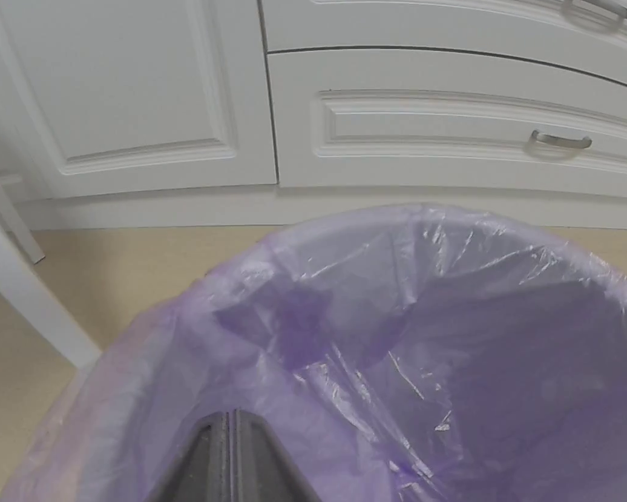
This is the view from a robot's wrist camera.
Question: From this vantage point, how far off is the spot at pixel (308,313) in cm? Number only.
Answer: 13.3

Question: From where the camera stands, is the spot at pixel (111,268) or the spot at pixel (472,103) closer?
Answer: spot at pixel (472,103)

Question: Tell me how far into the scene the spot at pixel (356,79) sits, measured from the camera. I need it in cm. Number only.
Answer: 33.9

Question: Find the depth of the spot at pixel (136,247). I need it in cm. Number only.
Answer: 46.6

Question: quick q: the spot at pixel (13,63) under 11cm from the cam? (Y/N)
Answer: N.

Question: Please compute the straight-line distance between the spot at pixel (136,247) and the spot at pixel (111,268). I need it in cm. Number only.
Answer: 5.7

